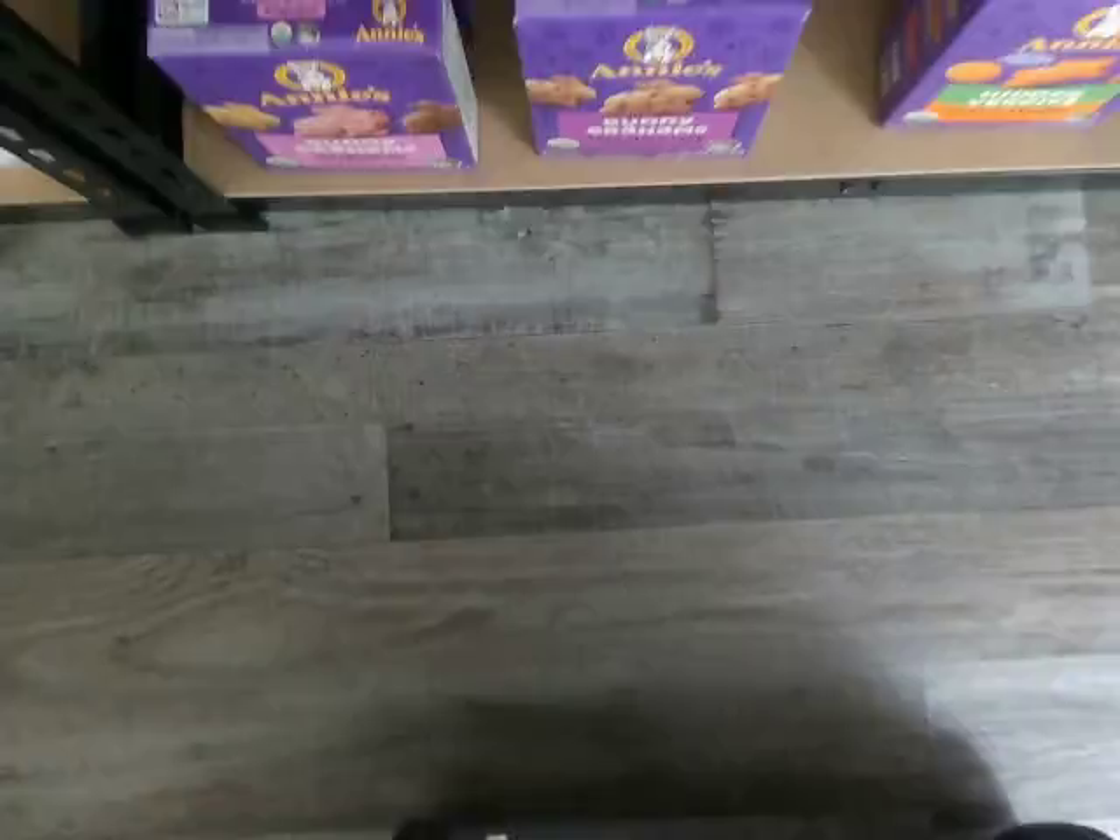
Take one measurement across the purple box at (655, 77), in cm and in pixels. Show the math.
Physical size: about 13.5 cm
Opposite edges: (525, 77), (781, 77)
Apparent size = 781 - 525 = 256 px
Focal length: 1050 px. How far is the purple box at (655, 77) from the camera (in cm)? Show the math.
Depth = focal length * physical size / apparent size = 1050 * 13.5 / 256 = 55.4 cm
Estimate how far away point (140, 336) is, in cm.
76.1
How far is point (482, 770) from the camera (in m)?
0.729
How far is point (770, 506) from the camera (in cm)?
74.0
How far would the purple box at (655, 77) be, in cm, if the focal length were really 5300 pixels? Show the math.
Depth = focal length * physical size / apparent size = 5300 * 13.5 / 256 = 279.5 cm
